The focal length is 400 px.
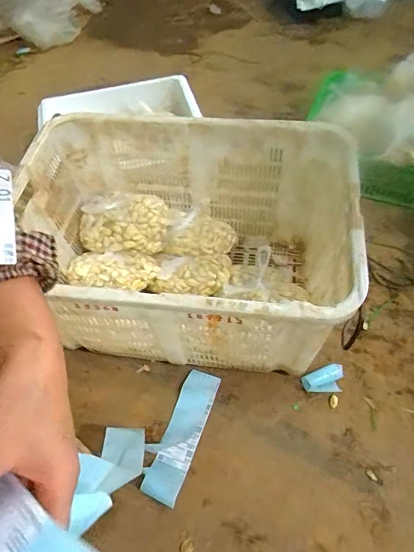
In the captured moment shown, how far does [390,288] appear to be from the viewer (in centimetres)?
104.4

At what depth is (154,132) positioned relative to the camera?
0.977m

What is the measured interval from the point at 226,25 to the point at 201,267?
1.986m

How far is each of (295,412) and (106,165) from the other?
763 mm

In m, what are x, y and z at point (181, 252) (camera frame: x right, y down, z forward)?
(-0.066, -0.062, 1.061)

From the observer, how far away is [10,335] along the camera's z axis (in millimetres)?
239

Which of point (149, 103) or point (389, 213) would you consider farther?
point (149, 103)

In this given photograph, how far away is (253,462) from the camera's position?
0.833 metres

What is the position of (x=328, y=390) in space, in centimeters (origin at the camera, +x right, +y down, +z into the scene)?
(26.9, 25.4, 89.4)

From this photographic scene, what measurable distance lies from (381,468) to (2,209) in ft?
2.807

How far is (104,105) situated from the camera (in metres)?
1.378

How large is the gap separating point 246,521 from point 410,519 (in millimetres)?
311

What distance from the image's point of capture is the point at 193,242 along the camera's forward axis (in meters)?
1.061

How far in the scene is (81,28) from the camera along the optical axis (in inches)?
81.88

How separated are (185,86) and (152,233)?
584mm

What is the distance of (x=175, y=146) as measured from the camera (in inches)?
37.91

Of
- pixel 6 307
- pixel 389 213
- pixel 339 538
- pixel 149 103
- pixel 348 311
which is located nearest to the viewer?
pixel 6 307

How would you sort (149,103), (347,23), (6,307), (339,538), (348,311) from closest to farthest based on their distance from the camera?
(6,307), (348,311), (339,538), (149,103), (347,23)

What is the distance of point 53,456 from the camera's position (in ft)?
0.721

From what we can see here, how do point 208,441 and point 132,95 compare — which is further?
point 132,95

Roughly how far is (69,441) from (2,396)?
0.045 metres

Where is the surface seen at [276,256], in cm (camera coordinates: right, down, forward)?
(19.5, -5.5, 113.2)
